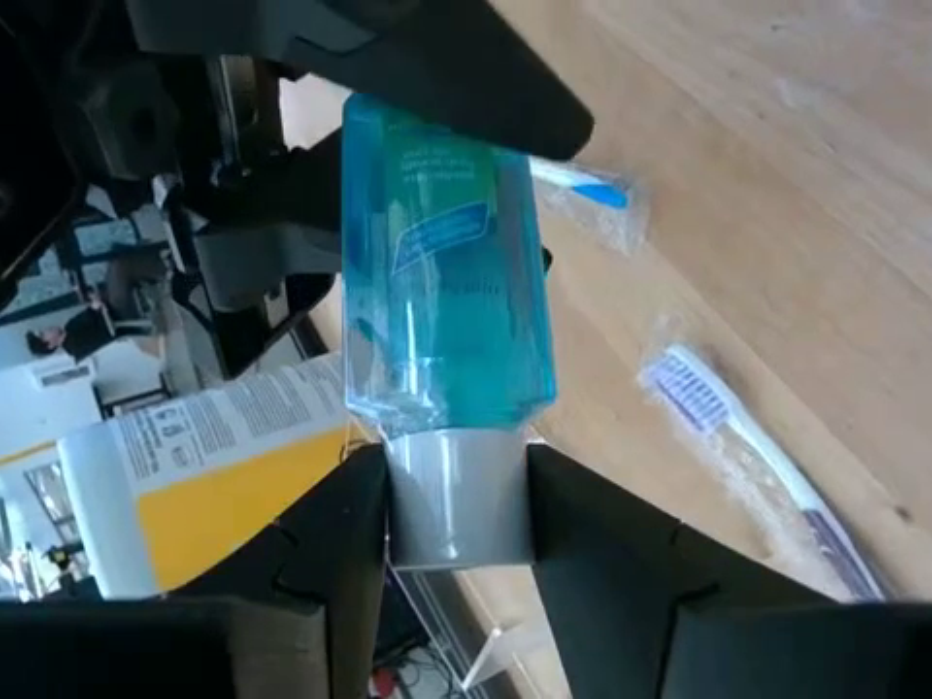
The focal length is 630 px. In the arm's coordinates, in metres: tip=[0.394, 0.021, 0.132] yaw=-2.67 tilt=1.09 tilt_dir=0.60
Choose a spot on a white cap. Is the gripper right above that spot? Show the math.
White cap: pixel (459, 515)
Going straight down, the gripper lands at: (882, 320)
Error right in the image ≈ 0.016 m, ignoring height (the point only appears left of the landing spot because of the viewpoint)
Error up in the image ≈ 0.004 m
Image right, in the arm's axes = (cos(yaw), sin(yaw)) = (cos(-2.67), sin(-2.67)) = (-0.891, -0.454)
Image up, in the arm's axes = (-sin(yaw), cos(yaw)) = (0.454, -0.891)
Move = error right * image right + error up * image up = 0.016 * (-0.891, -0.454) + 0.004 * (0.454, -0.891) = (-0.012, -0.011) m
Target = tip + move = (0.394, 0.021) + (-0.012, -0.011) = (0.382, 0.010) m
Length of the move = sqrt((-0.012)^2 + (-0.011)^2) = 0.016 m
Lined up (within 0.02 m)? 0.016 < 0.02, so yes
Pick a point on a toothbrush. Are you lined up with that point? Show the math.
Toothbrush: pixel (680, 377)
Going straight down, the gripper lands at: (882, 320)
Error right in the image ≈ -0.045 m
Error up in the image ≈ -0.035 m
Image right, in the arm's axes = (cos(yaw), sin(yaw)) = (cos(-2.67), sin(-2.67)) = (-0.891, -0.454)
Image up, in the arm's axes = (-sin(yaw), cos(yaw)) = (0.454, -0.891)
Move = error right * image right + error up * image up = -0.045 * (-0.891, -0.454) + (-0.035) * (0.454, -0.891) = (0.024, 0.052) m
Target = tip + move = (0.394, 0.021) + (0.024, 0.052) = (0.418, 0.073) m
Length of the move = sqrt(0.024^2 + 0.052^2) = 0.057 m
Lined up (within 0.02 m)? 0.057 >= 0.02, so no
